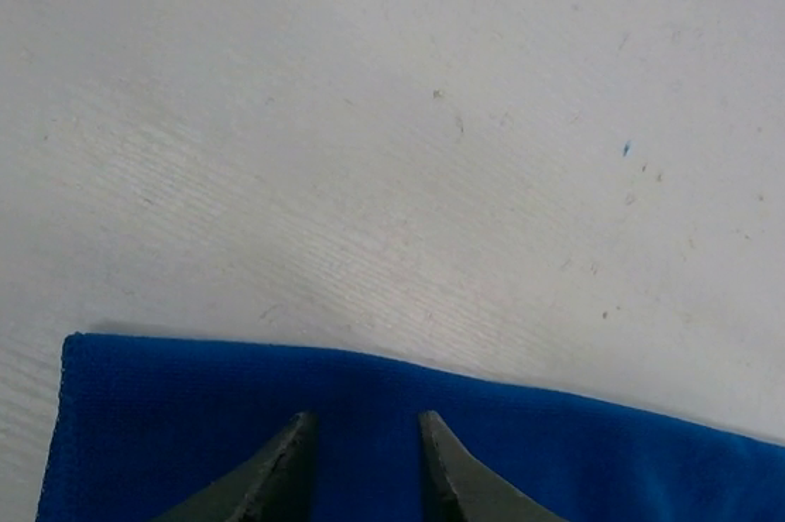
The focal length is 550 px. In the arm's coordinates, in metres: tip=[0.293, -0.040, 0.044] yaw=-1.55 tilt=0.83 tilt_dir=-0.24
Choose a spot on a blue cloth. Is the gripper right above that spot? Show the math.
Blue cloth: pixel (161, 415)
Spot straight below the gripper: (345, 398)
Gap right in the picture ≈ -0.055 m
Gap up in the picture ≈ -0.003 m
Picture right, in the arm's axes = (cos(yaw), sin(yaw)) = (cos(-1.55), sin(-1.55)) = (0.021, -1.000)
Picture up, in the arm's axes = (-sin(yaw), cos(yaw)) = (1.000, 0.021)
Move = gap right × picture right + gap up × picture up = -0.055 × (0.021, -1.000) + (-0.003) × (1.000, 0.021) = (-0.004, 0.055) m
Target = tip + move = (0.293, -0.040) + (-0.004, 0.055) = (0.289, 0.015) m
Distance to move = √((-0.004)² + 0.055²) = 0.055 m
Lined up (within 0.02 m)? 0.055 ≥ 0.02, so no
